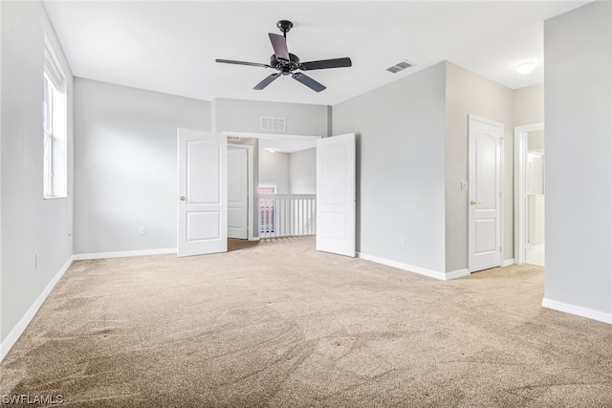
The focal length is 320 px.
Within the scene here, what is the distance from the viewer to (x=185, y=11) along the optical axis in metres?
2.96

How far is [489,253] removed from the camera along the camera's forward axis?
4.46m

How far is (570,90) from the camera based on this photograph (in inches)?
112

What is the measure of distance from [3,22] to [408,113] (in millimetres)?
4070

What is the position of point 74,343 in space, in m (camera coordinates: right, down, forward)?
(-1.54, 0.93, 2.12)

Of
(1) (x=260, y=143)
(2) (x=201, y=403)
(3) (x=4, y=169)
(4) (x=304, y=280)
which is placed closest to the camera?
(2) (x=201, y=403)

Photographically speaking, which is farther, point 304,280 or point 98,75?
point 98,75

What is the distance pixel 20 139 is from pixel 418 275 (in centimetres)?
416

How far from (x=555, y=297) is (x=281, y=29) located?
3620 mm

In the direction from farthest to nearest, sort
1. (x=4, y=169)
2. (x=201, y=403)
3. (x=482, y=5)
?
(x=482, y=5) → (x=4, y=169) → (x=201, y=403)

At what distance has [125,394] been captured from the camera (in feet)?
5.20

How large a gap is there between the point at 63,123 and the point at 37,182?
1779mm

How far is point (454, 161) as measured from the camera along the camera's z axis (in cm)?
402

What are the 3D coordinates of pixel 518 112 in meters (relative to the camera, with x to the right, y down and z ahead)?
(3.14, -1.35, 4.71)

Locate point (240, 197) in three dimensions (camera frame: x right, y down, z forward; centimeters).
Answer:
(-154, -16, 750)

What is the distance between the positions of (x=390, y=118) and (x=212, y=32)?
2654 mm

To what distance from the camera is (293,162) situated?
11.6m

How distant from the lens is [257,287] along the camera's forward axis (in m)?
3.49

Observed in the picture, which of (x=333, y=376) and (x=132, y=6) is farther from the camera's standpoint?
(x=132, y=6)

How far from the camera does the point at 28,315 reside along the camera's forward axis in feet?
7.97

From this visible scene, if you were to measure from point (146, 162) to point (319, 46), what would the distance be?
11.3 ft

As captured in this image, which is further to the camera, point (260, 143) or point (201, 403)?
point (260, 143)

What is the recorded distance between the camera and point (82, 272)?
13.3 ft
